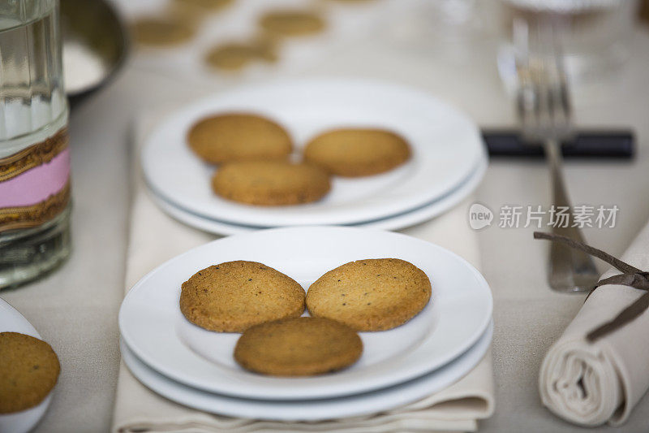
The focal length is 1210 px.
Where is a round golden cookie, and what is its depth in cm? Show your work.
Location: (370, 294)
Edge pixels: (307, 299), (430, 289)
Apparent size = √((430 - 307)² + (299 - 289)²) = 123 px
True size ≈ 5.7 cm
Depth = focal length × true size / apparent size = 1210 × 5.7 / 123 = 56.1 cm
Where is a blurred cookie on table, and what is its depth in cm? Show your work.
Location: (271, 183)
Edge pixels: (212, 181), (330, 184)
Apparent size = √((330 - 212)² + (184 - 181)²) = 118 px
True size ≈ 6.6 cm
Depth = focal length × true size / apparent size = 1210 × 6.6 / 118 = 67.7 cm
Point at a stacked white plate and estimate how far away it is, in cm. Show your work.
Location: (324, 396)
Edge pixels: (122, 340), (489, 321)
Apparent size = √((489 - 122)² + (340 - 321)²) = 367 px
True size ≈ 16.2 cm
Depth = focal length × true size / apparent size = 1210 × 16.2 / 367 = 53.4 cm
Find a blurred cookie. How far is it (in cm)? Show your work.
Location: (298, 348)
Edge pixels: (234, 349), (361, 344)
Apparent size = √((361 - 234)² + (349 - 344)²) = 127 px
True size ≈ 5.4 cm
Depth = focal length × true size / apparent size = 1210 × 5.4 / 127 = 51.4 cm
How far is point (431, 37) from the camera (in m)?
0.997
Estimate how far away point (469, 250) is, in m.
0.635
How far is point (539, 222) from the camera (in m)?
0.694
